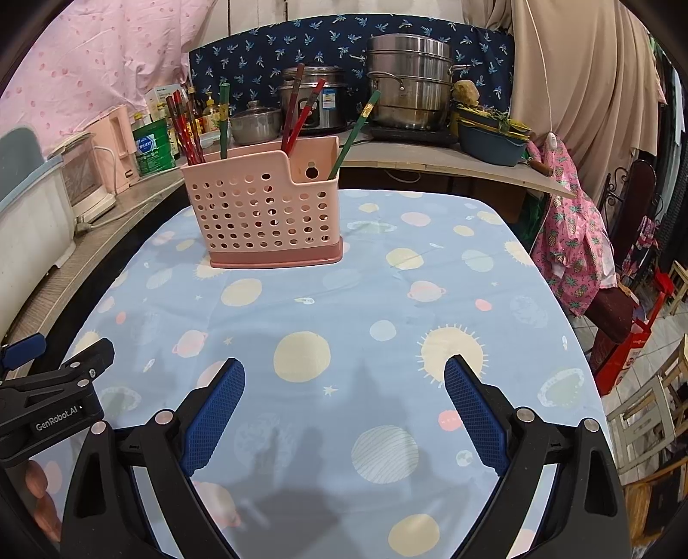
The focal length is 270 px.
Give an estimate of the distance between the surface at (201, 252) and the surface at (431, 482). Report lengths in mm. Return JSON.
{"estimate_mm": 408}
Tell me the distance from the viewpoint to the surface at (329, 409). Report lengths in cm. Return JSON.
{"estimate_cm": 19.7}
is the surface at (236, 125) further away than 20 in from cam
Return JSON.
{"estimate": true}
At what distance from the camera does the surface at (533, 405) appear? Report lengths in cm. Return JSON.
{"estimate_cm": 17.8}
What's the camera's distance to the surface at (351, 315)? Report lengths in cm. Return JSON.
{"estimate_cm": 26.7}
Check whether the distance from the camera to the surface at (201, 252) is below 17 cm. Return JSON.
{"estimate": false}
